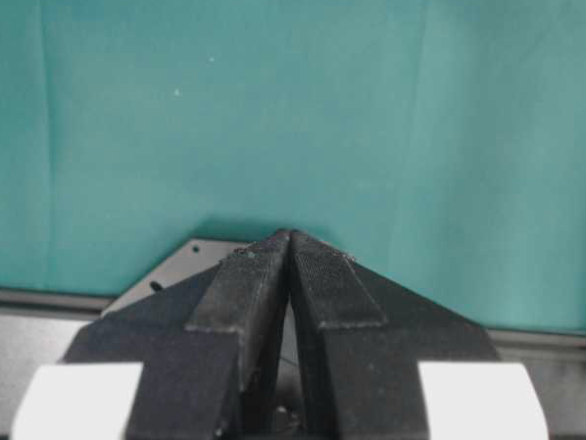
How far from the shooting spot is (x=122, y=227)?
439mm

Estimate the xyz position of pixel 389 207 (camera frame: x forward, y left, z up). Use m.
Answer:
(0.444, -0.069, 0.009)

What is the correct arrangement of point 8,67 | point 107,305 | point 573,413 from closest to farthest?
1. point 8,67
2. point 107,305
3. point 573,413

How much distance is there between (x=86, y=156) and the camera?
1.387 feet

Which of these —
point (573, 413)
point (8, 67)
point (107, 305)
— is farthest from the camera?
point (573, 413)

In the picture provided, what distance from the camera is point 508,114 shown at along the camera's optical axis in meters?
0.429

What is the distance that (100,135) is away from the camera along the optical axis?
419mm

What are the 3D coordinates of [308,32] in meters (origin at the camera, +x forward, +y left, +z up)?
(0.405, -0.010, 0.121)

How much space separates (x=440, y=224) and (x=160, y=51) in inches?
8.97

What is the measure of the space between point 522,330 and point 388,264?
0.121 metres

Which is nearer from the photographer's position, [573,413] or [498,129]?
[498,129]

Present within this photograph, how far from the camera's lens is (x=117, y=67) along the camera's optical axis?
1.332 ft

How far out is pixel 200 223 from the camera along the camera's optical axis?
441mm

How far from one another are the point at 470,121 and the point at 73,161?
27.3 cm

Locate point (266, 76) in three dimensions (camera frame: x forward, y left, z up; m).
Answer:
(0.412, 0.018, 0.095)

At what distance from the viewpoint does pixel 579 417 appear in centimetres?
50.8

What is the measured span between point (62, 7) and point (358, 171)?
22.2 centimetres

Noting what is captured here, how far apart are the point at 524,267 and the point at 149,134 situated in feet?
0.944

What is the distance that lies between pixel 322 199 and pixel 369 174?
0.037 meters

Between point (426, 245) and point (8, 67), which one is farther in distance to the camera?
point (426, 245)

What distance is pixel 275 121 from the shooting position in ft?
1.384

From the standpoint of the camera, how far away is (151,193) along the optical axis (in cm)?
43.3
